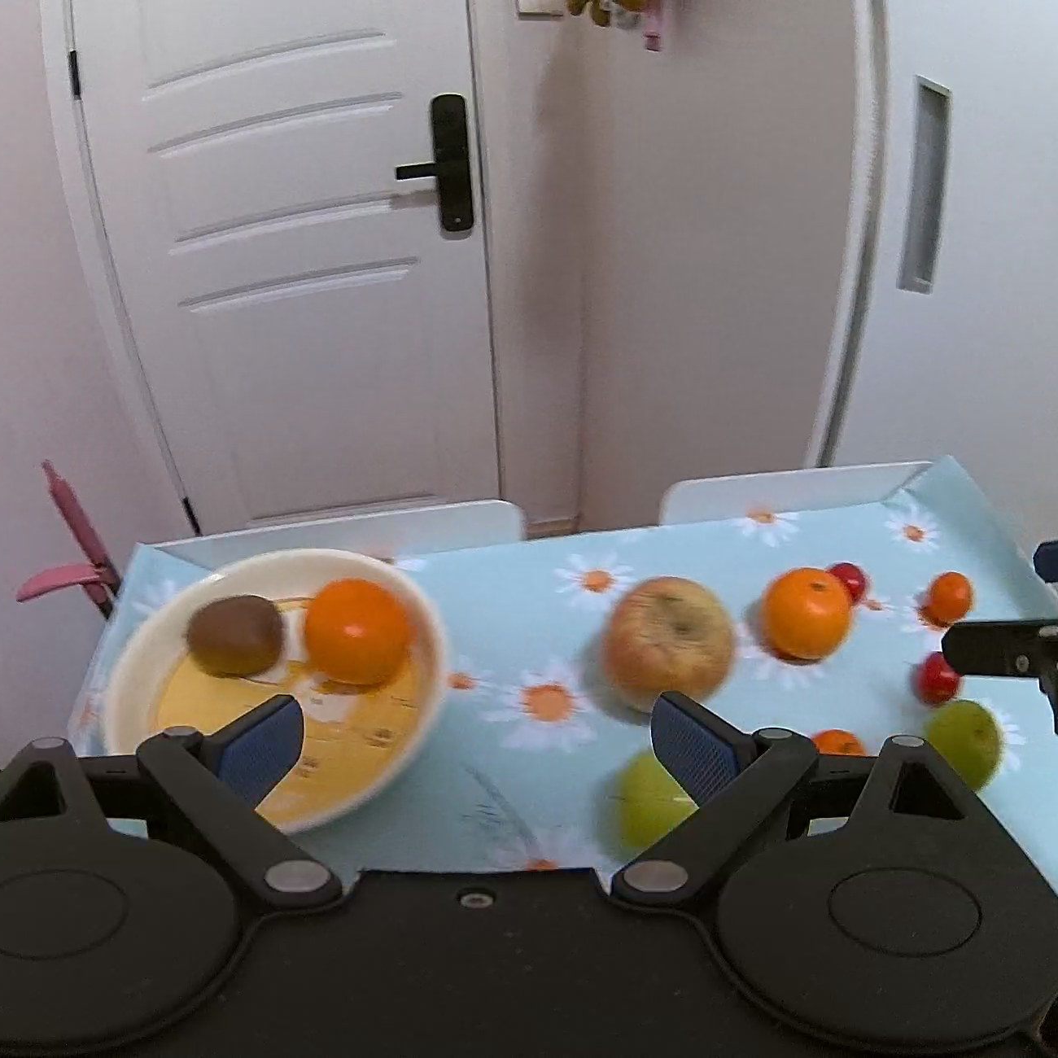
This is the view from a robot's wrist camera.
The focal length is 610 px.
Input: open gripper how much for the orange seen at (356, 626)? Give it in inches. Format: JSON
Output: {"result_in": 2}
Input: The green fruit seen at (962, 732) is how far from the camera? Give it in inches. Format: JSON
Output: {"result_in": 9}
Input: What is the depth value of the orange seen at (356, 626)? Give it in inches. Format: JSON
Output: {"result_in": 12}
